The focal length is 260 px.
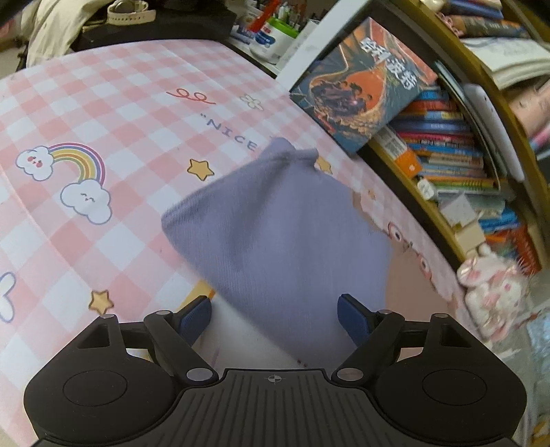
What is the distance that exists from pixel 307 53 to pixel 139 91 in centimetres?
32.7

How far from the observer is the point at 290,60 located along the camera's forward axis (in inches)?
16.33

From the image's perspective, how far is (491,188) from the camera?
45.5 centimetres

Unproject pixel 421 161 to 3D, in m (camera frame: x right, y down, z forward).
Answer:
(0.336, -0.176, 0.508)

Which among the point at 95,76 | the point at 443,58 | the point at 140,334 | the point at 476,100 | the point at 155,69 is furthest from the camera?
the point at 443,58

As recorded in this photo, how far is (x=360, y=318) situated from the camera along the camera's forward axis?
4.42 inches

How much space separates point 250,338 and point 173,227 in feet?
0.281

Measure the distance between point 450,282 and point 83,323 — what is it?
61.0 centimetres

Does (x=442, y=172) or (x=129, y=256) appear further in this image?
(x=442, y=172)

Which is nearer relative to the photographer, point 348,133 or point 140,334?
point 140,334

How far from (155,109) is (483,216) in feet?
2.335

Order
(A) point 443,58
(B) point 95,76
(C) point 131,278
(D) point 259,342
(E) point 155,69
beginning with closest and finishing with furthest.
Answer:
(C) point 131,278
(D) point 259,342
(B) point 95,76
(E) point 155,69
(A) point 443,58

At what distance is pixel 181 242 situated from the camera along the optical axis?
14.0cm

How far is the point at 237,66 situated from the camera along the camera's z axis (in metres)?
0.394

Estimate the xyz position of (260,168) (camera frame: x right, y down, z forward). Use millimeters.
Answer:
(-13, -57, 209)

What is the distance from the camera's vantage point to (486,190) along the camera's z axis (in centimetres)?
46.2

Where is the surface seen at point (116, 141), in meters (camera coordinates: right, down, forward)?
(-0.136, -0.082, 0.178)

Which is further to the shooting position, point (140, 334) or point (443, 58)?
point (443, 58)

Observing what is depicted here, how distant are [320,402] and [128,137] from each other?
9.18 inches

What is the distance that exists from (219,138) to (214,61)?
0.225m

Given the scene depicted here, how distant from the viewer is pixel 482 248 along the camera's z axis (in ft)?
1.600

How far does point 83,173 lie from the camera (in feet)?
0.485

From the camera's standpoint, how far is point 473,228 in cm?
49.5
